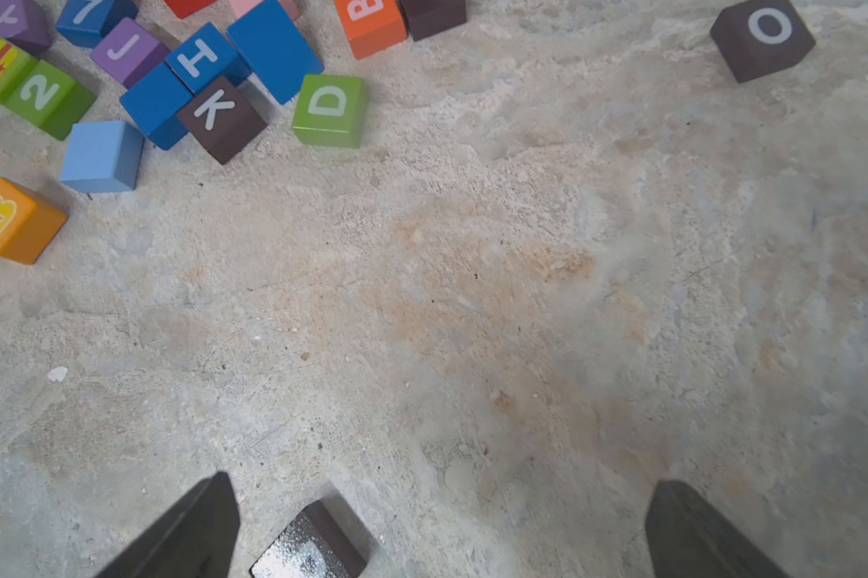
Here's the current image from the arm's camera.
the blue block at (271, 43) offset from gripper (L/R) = Left: 9cm
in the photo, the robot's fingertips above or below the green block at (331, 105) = Below
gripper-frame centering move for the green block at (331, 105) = Left: 6cm; up: 4cm
